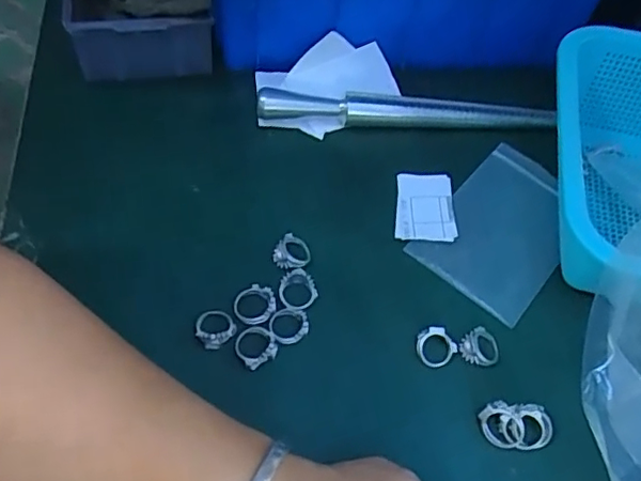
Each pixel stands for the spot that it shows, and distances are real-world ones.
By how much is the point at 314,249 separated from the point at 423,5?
0.188 m

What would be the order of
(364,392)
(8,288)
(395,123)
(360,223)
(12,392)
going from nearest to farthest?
(12,392)
(8,288)
(364,392)
(360,223)
(395,123)

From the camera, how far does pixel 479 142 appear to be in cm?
42.4

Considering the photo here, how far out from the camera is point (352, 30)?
41.8 cm

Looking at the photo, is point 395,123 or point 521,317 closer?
point 521,317

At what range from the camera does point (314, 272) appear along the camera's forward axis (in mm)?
362

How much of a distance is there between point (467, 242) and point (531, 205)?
5.8 centimetres

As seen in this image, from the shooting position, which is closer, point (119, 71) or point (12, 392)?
point (12, 392)

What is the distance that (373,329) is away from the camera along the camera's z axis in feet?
1.138

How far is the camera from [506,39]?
1.456 ft

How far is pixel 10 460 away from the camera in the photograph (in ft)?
0.820

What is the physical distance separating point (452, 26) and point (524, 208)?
142 millimetres

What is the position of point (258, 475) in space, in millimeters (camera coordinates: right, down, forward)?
(-25, 93, 241)

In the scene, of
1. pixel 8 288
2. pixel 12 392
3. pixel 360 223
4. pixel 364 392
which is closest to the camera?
pixel 12 392

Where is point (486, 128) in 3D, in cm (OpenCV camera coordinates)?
(11.7, -7.9, 42.6)

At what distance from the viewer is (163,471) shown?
0.243 metres

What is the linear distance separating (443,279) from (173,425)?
0.619 ft

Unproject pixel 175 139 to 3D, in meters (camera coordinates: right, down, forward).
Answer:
(-0.100, -0.070, 0.418)

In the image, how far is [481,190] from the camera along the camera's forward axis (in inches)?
15.94

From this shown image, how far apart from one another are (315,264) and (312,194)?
2.11 inches

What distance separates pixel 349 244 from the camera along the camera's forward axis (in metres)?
0.372

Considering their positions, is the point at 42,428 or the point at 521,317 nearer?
the point at 42,428

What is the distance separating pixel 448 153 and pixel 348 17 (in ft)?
0.373
